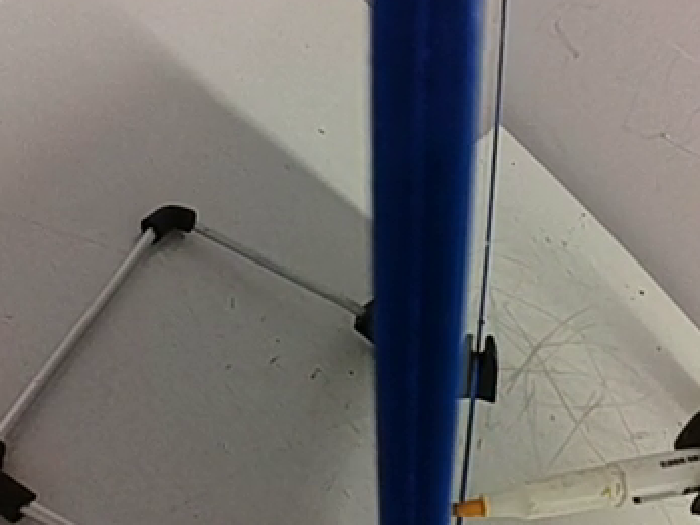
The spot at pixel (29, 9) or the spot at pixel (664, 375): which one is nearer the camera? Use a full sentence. Between the spot at pixel (29, 9) and the spot at pixel (664, 375), the one closer to the camera is the spot at pixel (29, 9).
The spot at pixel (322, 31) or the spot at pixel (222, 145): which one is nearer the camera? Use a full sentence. Between the spot at pixel (322, 31) and the spot at pixel (222, 145), the one closer to the camera is the spot at pixel (222, 145).
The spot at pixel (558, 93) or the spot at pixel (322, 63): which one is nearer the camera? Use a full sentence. Between the spot at pixel (558, 93) and the spot at pixel (322, 63), the one closer to the camera is the spot at pixel (322, 63).
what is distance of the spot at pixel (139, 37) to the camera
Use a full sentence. The estimated depth of the spot at pixel (139, 37) from the camera is 39.3 cm.
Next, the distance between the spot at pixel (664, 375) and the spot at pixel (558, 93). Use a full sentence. From the spot at pixel (664, 375) to the spot at pixel (558, 93) it is 33.3 cm.
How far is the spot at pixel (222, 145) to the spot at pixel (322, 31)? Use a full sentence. The estimated distance from the spot at pixel (322, 31) to the spot at pixel (222, 145) is 27.0 cm.
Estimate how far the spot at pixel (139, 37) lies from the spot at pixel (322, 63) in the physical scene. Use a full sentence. The Euclidean distance from the spot at pixel (322, 63) to the spot at pixel (139, 37) measures 17.4 cm.
